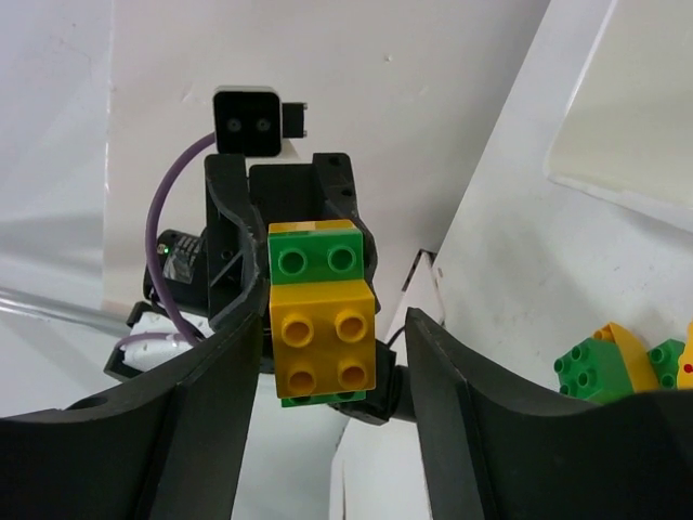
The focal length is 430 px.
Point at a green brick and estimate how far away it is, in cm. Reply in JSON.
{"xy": [592, 374], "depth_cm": 22.5}
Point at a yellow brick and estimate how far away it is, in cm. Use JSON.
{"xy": [323, 322], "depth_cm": 13.0}
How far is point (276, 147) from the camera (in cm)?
28.1
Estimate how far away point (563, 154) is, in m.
0.24
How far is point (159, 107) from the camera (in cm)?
62.9
